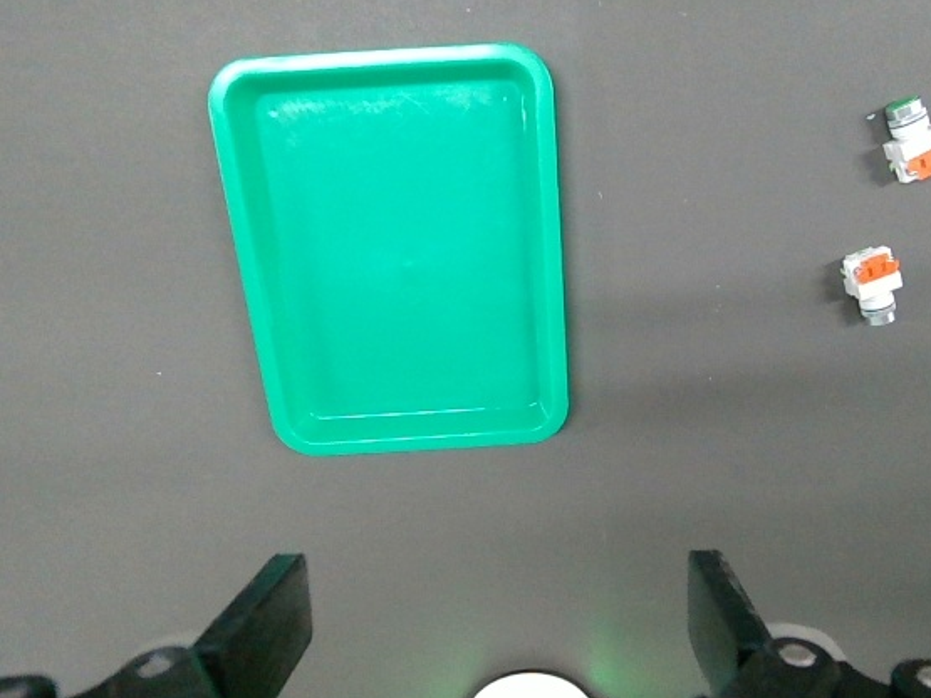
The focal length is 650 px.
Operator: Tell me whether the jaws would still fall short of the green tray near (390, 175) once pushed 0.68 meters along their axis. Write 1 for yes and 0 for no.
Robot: 0
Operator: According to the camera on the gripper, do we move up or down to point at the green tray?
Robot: In the picture, up.
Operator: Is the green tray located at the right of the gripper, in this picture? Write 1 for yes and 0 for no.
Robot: 0
